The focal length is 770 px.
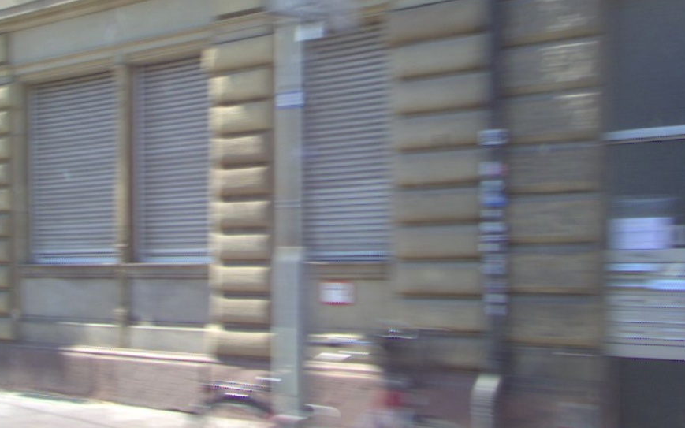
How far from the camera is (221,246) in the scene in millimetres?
7067

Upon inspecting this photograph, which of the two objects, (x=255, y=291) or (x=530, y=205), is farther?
(x=255, y=291)

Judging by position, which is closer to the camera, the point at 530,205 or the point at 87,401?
the point at 530,205

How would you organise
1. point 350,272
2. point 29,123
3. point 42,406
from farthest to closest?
point 29,123
point 42,406
point 350,272

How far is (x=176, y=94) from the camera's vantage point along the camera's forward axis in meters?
7.80

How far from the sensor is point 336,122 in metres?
7.03

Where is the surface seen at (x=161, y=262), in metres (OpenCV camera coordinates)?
(-1.88, 0.48, 7.85)

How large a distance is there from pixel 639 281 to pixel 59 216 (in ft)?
19.5

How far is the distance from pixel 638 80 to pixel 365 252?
2.46 m

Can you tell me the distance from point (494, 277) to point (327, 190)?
1.77 metres

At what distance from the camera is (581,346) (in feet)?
18.9

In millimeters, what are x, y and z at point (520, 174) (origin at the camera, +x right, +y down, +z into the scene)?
(1307, -276, 6008)

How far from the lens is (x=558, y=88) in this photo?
5946 millimetres

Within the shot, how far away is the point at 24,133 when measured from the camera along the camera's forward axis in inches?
336

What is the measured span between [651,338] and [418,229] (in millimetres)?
1844

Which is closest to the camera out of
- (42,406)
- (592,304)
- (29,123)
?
(592,304)

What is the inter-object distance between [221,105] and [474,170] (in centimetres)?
251

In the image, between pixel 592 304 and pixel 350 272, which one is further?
pixel 350 272

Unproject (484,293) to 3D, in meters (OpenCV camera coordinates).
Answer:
(1.06, 0.59, 6.05)

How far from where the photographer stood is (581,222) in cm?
579

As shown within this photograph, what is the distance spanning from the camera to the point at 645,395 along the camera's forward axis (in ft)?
19.0

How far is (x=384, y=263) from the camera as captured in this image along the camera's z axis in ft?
21.3

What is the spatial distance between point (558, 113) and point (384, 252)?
178cm
